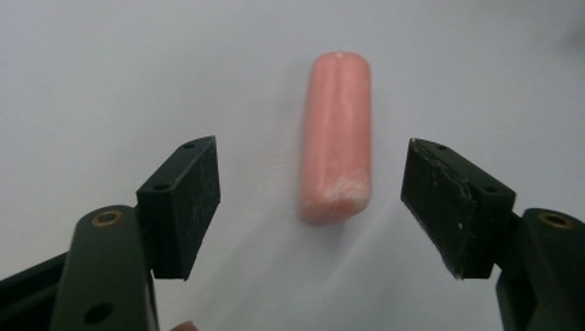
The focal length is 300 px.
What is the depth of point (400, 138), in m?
0.186
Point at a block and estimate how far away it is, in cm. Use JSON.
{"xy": [334, 145], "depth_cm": 12.7}
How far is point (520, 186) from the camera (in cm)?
18.0
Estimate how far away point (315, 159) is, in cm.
12.7
